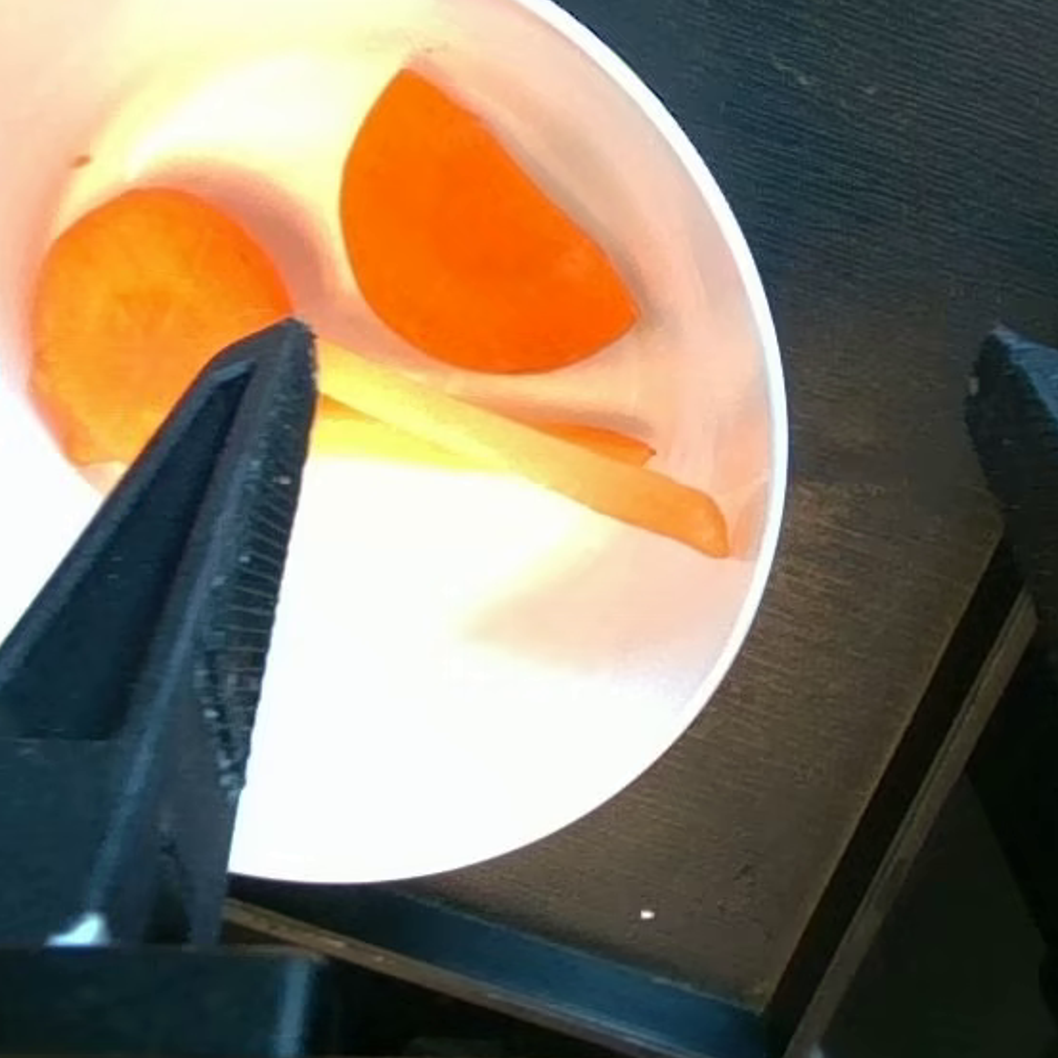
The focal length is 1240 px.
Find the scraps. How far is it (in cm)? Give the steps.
Position in the image: (473, 251)
Opposite edges: (354, 136), (565, 364)
Apparent span = √((565 - 354)² + (364 - 136)²) = 311 px
Physical span ≈ 4.4 cm
Depth = focal length × physical span / apparent span = 1240 × 4.4 / 311 = 17.5 cm
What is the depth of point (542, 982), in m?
0.214
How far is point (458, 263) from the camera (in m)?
0.180
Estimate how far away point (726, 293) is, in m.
0.151
